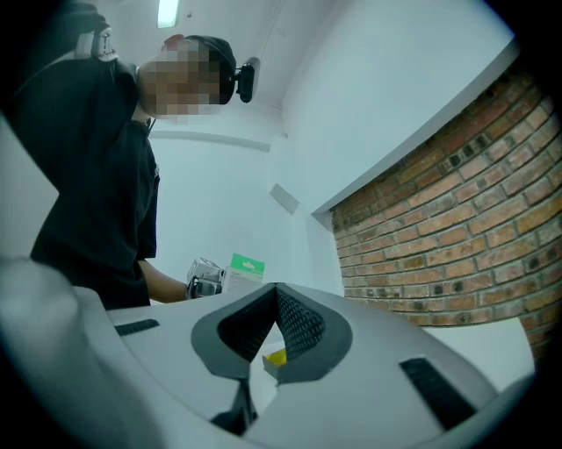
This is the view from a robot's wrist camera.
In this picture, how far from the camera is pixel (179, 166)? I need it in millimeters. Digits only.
821
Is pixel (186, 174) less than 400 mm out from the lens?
No.
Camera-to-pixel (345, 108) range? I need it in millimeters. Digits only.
567
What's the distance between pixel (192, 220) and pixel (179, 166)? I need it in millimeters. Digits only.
476
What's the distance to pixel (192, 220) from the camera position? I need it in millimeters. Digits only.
730
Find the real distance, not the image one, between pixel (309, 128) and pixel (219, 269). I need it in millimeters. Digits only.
1101
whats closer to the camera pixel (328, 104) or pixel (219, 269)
pixel (219, 269)
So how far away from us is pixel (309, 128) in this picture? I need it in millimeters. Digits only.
903
